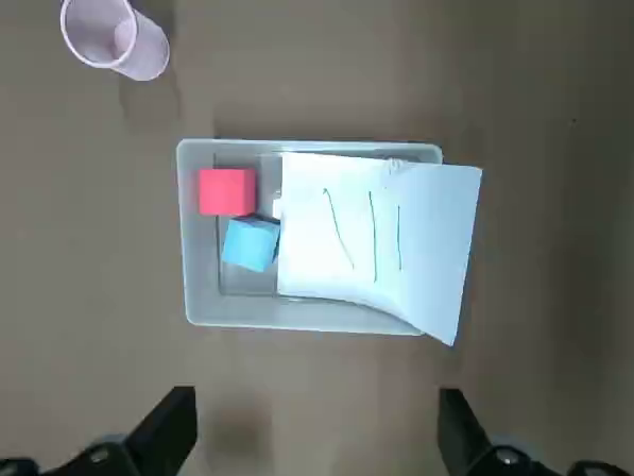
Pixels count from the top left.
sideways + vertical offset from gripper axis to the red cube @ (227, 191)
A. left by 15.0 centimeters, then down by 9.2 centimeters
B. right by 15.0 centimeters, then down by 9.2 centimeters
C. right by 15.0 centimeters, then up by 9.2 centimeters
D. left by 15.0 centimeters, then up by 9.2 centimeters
D
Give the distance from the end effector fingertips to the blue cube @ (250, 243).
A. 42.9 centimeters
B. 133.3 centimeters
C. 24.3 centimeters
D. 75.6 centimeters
A
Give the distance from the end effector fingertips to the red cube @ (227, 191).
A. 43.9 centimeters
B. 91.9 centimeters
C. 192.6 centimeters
A
